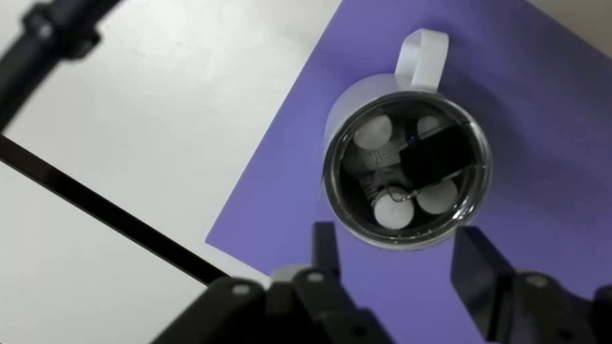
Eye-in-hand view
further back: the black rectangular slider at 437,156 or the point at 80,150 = point at 80,150
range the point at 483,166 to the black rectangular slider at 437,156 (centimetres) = 2
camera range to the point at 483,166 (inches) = 10
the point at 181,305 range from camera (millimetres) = 400
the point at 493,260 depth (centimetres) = 14
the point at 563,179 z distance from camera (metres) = 0.35
